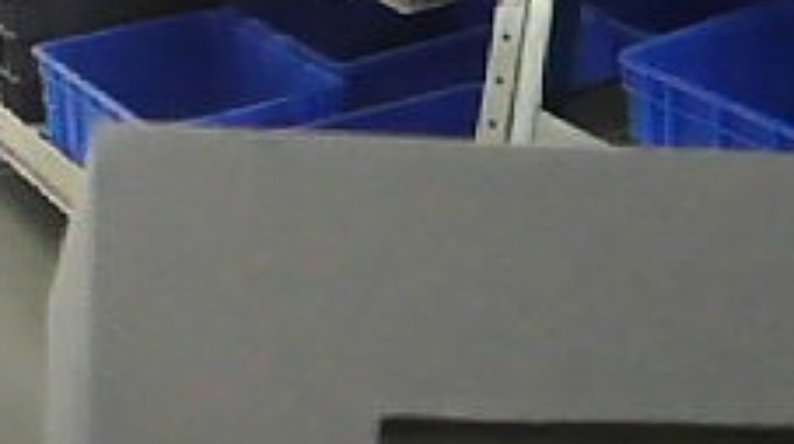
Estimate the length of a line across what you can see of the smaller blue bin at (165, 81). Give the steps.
Real span ≈ 38.6 cm
Endpoints: (47, 101), (306, 59)
Span in the image = √((306 − 47)² + (101 − 59)²) = 262 px
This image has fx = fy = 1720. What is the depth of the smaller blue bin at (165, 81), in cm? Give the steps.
Depth = focal length × real span ÷ span in the image = 1720 × 38.6 ÷ 262 = 253.4 cm
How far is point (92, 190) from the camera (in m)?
0.118
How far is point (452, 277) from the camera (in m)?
0.121
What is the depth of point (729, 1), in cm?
197.9
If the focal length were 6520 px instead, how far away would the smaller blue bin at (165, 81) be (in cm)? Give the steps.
Depth = focal length × real span ÷ span in the image = 6520 × 38.6 ÷ 262 = 960.6 cm
